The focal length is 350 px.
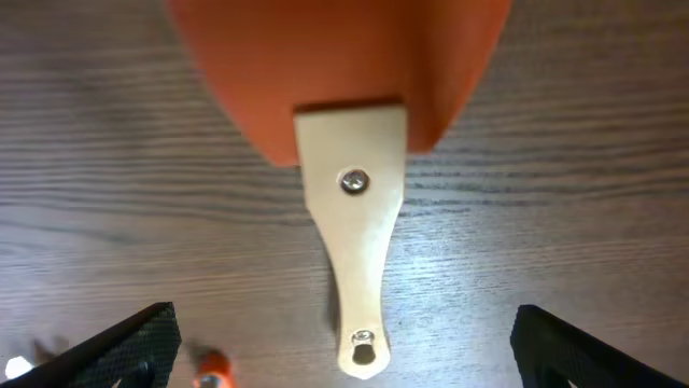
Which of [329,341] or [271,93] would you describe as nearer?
[271,93]

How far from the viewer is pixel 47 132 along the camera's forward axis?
11.9cm

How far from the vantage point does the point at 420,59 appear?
101 millimetres

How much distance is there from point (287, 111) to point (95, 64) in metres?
0.07

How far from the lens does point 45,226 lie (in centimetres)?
13.6

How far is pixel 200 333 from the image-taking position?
16.8 centimetres

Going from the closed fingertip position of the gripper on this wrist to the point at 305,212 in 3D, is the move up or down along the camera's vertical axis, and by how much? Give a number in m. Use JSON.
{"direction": "up", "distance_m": 0.027}

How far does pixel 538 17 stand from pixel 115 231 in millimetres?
173

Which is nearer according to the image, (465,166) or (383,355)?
(465,166)

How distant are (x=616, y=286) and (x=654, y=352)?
0.219 feet

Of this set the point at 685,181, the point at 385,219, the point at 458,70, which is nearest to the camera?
the point at 458,70

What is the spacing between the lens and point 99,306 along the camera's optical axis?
157 millimetres

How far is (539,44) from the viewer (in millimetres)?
116

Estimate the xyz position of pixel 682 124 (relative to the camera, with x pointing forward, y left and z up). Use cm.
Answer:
(13.3, -13.1, 2.6)

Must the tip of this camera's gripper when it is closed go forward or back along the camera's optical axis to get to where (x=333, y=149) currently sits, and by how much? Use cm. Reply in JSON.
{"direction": "forward", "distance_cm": 1.8}

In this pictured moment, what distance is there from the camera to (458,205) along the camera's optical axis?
143 millimetres

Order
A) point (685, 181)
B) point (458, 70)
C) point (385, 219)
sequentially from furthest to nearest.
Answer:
point (685, 181)
point (385, 219)
point (458, 70)

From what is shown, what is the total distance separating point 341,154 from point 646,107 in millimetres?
116

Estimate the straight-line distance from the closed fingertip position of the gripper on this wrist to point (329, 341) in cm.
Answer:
9.1

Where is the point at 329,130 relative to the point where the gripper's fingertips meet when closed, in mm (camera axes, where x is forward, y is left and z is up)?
(15, 3, 54)

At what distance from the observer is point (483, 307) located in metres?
0.17

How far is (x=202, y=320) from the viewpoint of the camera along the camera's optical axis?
164mm

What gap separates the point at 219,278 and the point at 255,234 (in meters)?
0.03

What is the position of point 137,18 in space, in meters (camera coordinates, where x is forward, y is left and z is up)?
(0.106, 0.062, 0.053)

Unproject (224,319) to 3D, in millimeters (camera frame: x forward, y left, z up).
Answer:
(165, 55, -60)

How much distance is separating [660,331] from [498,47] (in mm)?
187

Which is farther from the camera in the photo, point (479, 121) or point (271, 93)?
point (479, 121)
